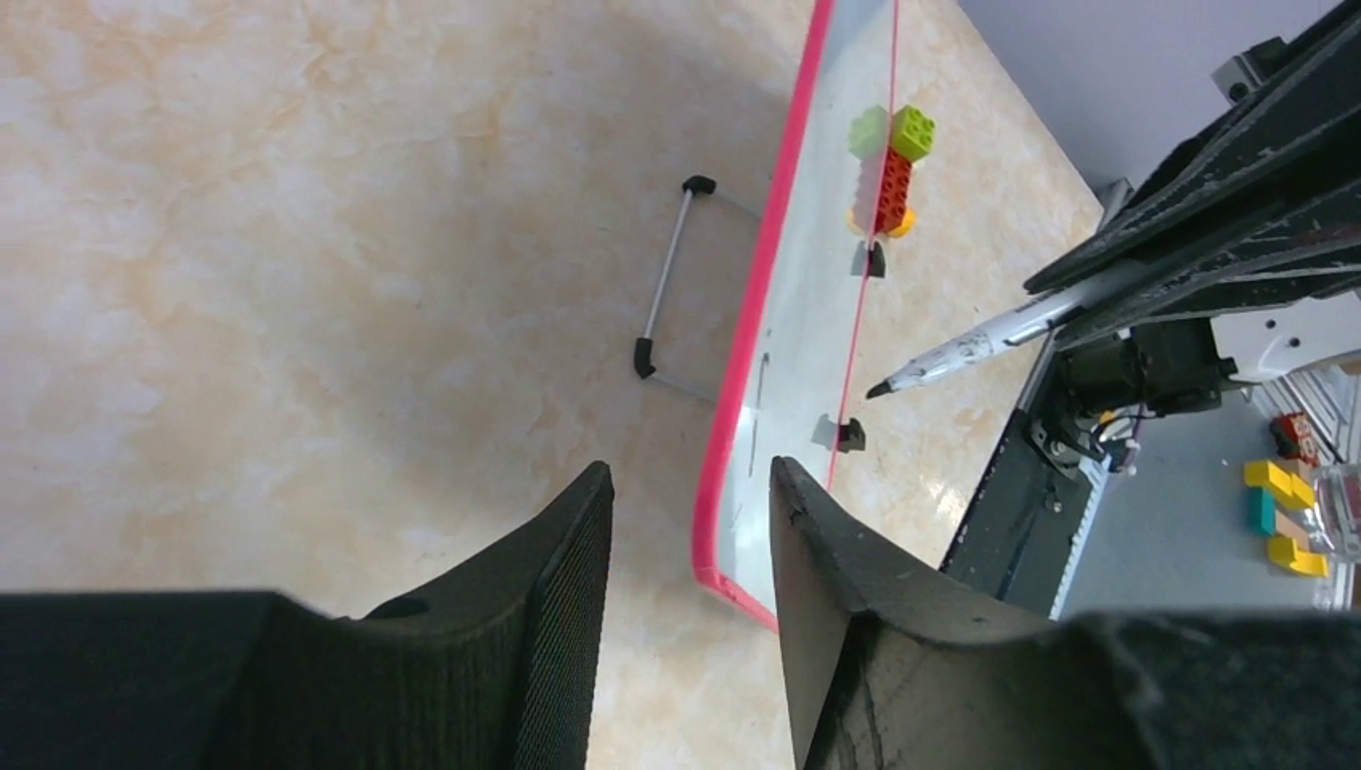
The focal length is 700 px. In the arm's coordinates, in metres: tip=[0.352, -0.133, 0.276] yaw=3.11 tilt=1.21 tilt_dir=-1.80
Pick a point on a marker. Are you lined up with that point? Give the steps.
Marker: pixel (979, 337)
Going straight down, the gripper lands at: (472, 544)
Error right in the image ≈ 0.082 m
Error up in the image ≈ 0.042 m
Image right, in the arm's axes = (cos(yaw), sin(yaw)) = (cos(3.11), sin(3.11)) = (-1.000, 0.032)
Image up, in the arm's axes = (-sin(yaw), cos(yaw)) = (-0.032, -1.000)
Move = error right × image right + error up × image up = 0.082 × (-1.000, 0.032) + 0.042 × (-0.032, -1.000) = (-0.083, -0.039) m
Target = tip + move = (0.352, -0.133) + (-0.083, -0.039) = (0.269, -0.172) m
Distance to move = √((-0.083)² + (-0.039)²) = 0.092 m
Lined up (within 0.02 m)? 0.092 ≥ 0.02, so no
